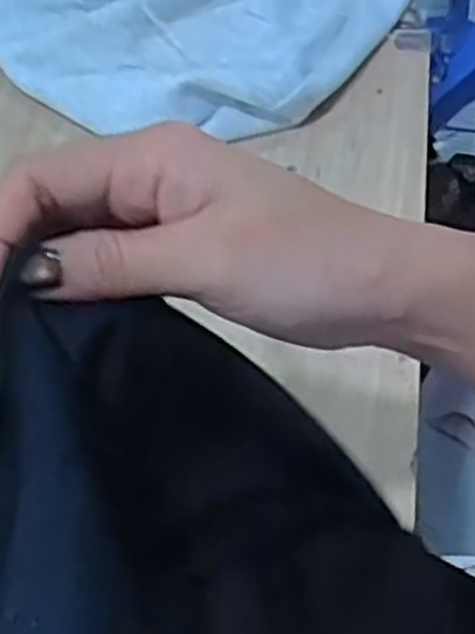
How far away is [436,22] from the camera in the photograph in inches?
43.21

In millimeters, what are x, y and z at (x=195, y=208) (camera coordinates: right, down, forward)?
(-12, -32, 253)

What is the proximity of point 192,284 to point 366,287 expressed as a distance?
0.05 metres

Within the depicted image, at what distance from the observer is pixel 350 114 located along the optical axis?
1.996 feet

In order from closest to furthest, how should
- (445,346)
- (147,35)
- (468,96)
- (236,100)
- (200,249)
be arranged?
(200,249), (445,346), (236,100), (147,35), (468,96)

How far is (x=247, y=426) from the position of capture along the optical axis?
1.059 feet

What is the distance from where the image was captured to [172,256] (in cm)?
25.1

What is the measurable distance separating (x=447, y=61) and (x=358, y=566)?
92.1 cm

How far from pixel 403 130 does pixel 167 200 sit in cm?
39.9

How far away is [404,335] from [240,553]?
0.10 metres

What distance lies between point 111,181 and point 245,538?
13.9 centimetres

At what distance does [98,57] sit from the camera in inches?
25.15

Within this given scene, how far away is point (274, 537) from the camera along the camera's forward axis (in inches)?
13.06

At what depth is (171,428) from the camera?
29.1 cm

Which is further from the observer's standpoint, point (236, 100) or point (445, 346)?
point (236, 100)

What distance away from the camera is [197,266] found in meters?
0.25

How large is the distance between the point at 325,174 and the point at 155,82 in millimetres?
133

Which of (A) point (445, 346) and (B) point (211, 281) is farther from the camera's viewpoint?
(A) point (445, 346)

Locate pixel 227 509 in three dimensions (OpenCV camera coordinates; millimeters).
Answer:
(-3, 67, 310)

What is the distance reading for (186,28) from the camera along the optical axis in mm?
657

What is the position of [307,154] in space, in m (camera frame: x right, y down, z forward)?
(0.048, -0.111, 0.586)

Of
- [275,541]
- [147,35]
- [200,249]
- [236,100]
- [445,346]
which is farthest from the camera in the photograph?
[147,35]
